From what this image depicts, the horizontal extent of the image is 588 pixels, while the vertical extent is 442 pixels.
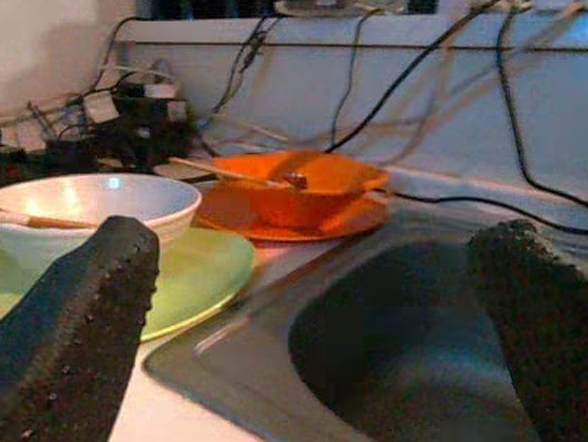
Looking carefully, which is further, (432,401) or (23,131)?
(23,131)

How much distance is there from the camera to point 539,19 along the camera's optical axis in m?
0.470

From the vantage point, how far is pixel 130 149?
0.712 meters

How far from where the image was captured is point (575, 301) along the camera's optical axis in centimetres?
7.4

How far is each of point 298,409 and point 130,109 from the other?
0.617m

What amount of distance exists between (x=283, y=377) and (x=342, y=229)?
8.93 inches

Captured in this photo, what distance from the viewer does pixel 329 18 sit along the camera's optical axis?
59.9 centimetres

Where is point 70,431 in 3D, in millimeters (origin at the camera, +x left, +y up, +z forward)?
(30, -28, 64)

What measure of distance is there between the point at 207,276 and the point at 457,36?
1.256 feet

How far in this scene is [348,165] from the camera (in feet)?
1.816

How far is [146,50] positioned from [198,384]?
2.425 ft

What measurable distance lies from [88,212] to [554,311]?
386 mm

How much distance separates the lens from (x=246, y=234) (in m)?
0.467

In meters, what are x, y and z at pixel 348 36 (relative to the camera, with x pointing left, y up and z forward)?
(-0.068, 0.233, 0.595)

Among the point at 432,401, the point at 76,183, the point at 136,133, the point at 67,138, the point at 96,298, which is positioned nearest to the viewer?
the point at 96,298

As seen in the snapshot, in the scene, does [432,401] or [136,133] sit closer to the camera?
[432,401]

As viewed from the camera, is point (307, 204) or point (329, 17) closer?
point (307, 204)

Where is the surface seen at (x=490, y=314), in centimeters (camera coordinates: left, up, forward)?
(-4.0, -1.9, 9.8)

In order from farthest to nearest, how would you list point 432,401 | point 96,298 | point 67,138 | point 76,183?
point 67,138
point 432,401
point 76,183
point 96,298

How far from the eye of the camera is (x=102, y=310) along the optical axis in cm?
7.1

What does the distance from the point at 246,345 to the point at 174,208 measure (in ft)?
0.467

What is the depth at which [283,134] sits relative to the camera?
2.310ft

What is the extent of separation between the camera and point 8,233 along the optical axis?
289 millimetres
